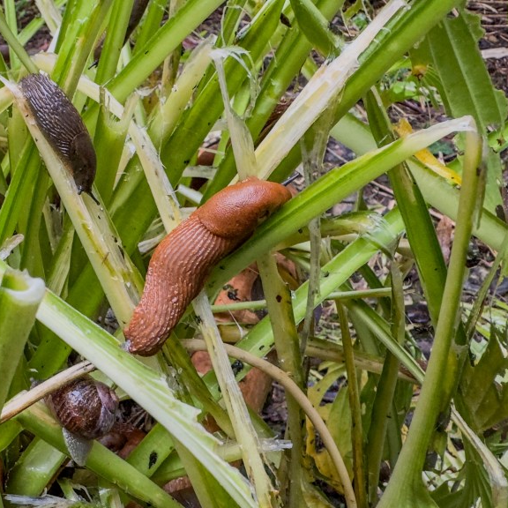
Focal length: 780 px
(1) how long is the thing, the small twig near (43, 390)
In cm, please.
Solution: My estimate is 4.3 centimeters.
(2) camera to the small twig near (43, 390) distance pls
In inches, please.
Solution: It's 12.7 inches away.
